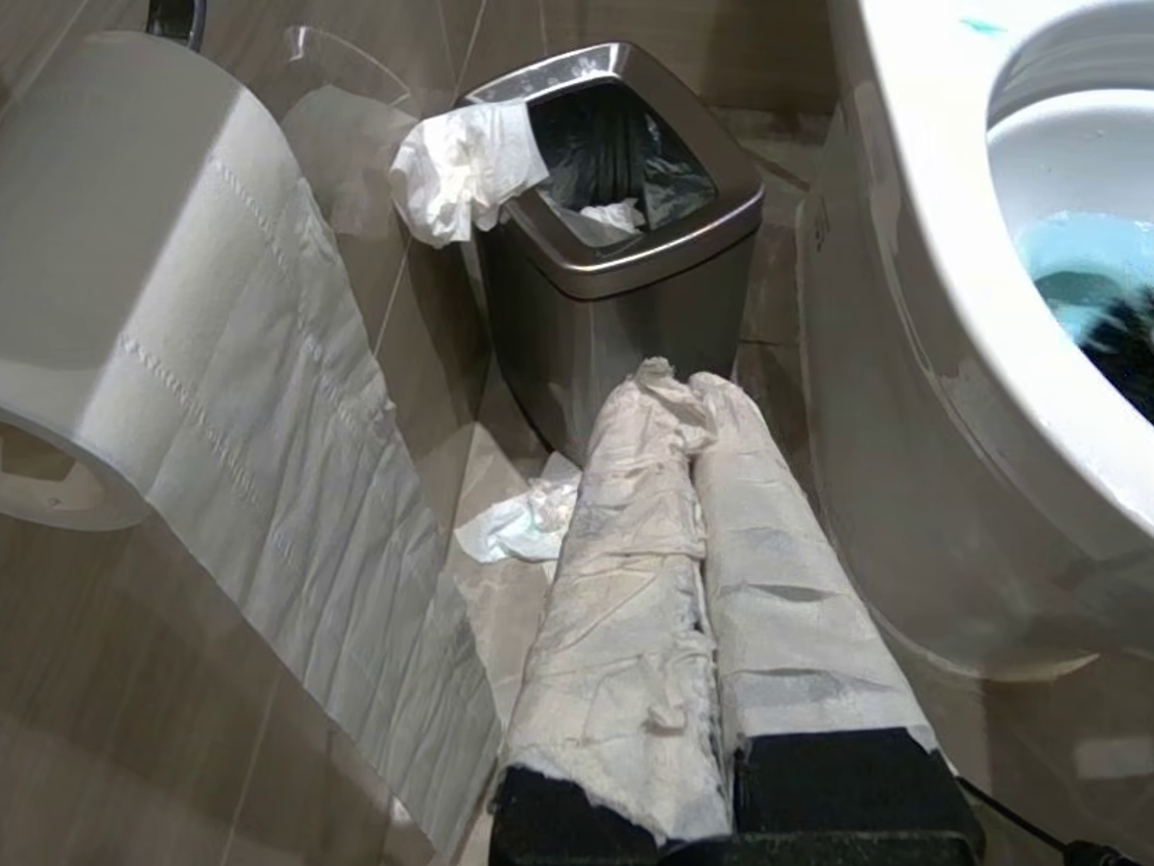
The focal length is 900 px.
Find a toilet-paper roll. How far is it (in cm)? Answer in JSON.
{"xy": [114, 294], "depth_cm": 20.4}
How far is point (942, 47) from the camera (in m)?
0.544
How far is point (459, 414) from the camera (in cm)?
87.0
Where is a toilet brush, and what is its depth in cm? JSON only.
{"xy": [1138, 332], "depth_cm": 64.8}
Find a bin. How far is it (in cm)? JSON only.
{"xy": [608, 297], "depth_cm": 64.6}
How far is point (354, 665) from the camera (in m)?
0.349
